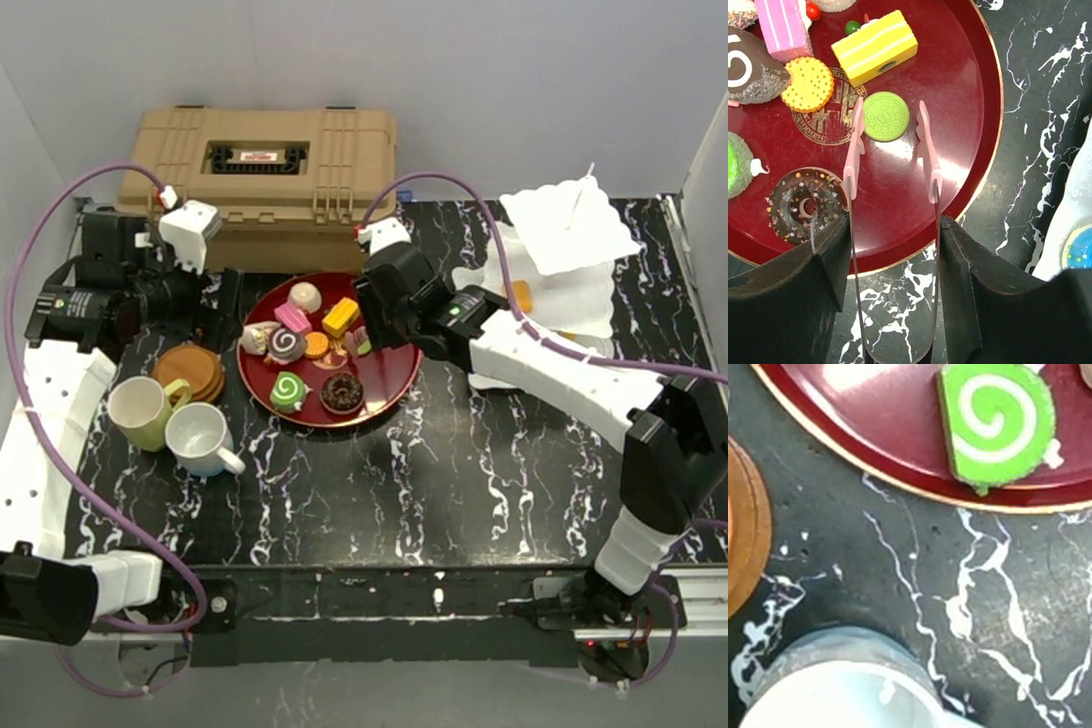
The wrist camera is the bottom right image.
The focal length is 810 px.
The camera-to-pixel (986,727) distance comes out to 41 centimetres.
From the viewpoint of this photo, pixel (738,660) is 39 centimetres away.
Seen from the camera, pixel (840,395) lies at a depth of 38 centimetres.
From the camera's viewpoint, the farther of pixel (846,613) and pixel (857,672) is pixel (846,613).
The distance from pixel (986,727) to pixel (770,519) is 15 centimetres.
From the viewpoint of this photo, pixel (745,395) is 38 centimetres away.
